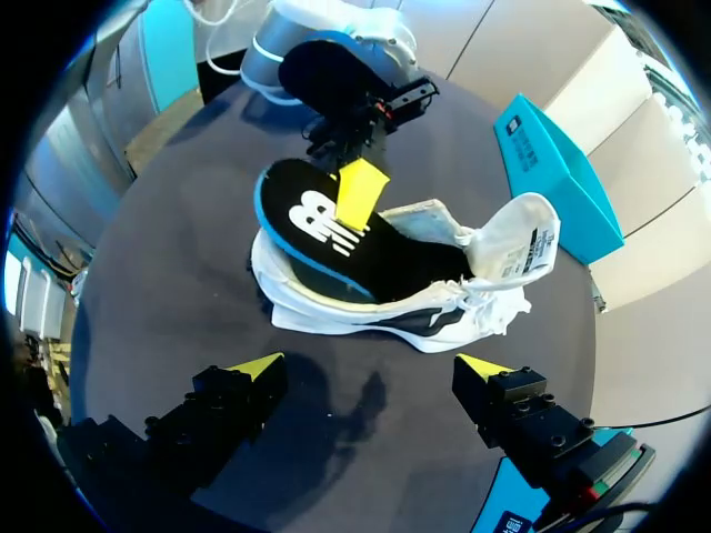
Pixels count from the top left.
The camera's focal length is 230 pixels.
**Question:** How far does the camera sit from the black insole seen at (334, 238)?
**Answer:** 13.2 centimetres from the camera.

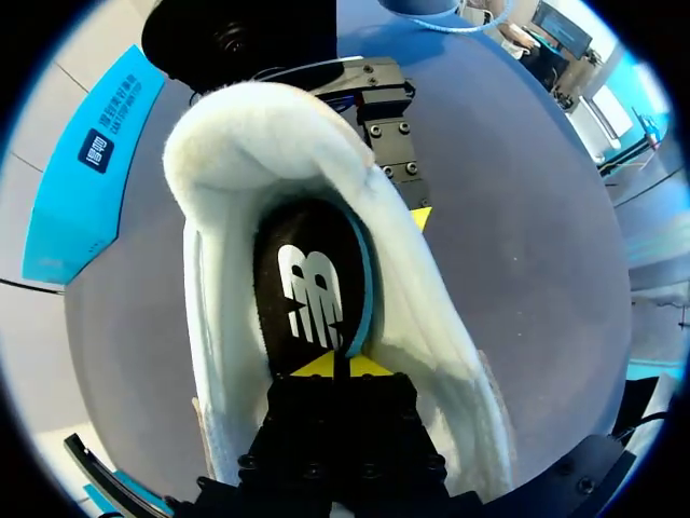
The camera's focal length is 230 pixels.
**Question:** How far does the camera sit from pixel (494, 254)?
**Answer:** 14.0 centimetres from the camera.

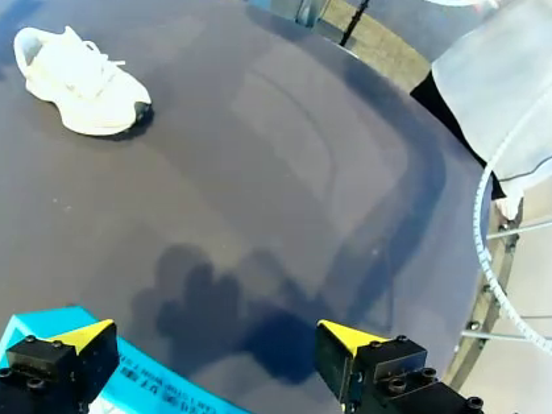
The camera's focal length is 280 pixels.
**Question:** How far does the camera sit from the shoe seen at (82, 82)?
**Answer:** 27.6 centimetres from the camera.

